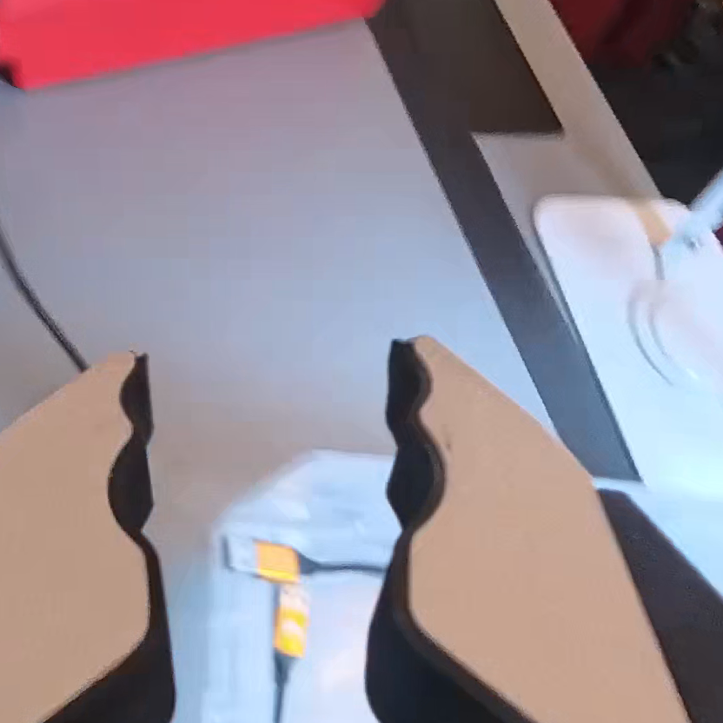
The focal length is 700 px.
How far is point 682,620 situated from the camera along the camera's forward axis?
0.255 ft

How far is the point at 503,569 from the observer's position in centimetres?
8.2

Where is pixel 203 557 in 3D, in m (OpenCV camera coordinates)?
(-0.071, 0.087, 0.295)

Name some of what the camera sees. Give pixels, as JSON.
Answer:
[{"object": "thin cable", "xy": [16, 272]}, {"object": "clear bin", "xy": [354, 478]}]

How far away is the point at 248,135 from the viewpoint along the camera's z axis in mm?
422

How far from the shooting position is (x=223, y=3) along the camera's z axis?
1.329 ft

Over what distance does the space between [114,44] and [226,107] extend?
73 mm

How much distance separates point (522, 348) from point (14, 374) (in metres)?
0.29

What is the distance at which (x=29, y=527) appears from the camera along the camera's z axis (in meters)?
0.08

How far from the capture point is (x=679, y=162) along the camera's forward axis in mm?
2040

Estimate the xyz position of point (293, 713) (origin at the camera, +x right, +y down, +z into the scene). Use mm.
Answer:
(-30, 147, 280)

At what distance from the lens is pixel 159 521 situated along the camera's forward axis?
29.4 cm

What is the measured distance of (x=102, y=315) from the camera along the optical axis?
12.86 inches
